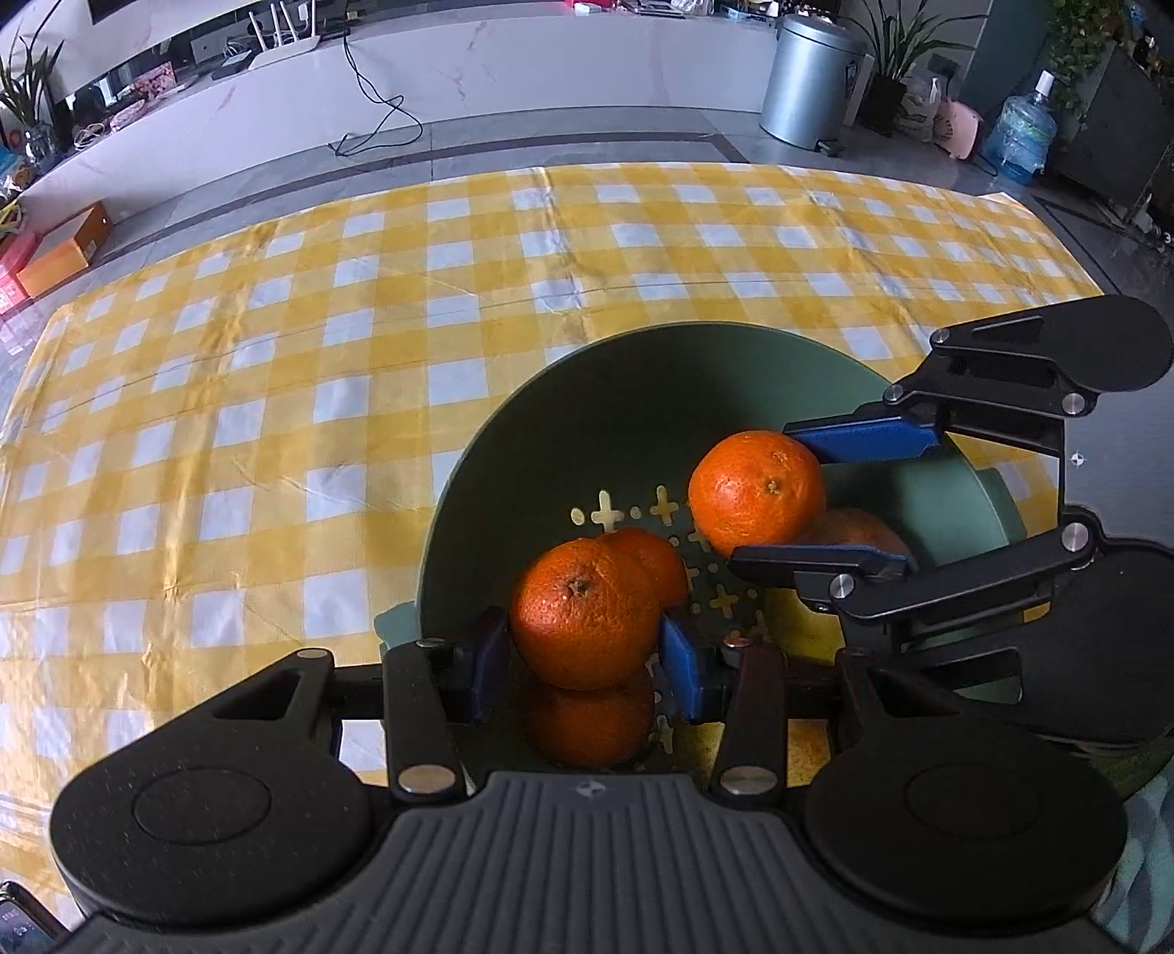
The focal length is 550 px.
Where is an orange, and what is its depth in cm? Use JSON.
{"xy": [756, 488], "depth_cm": 16.4}
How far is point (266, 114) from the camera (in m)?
1.031
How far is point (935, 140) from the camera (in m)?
1.515
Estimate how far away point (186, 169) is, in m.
1.052
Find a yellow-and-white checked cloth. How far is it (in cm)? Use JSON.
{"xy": [234, 435], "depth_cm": 25.3}
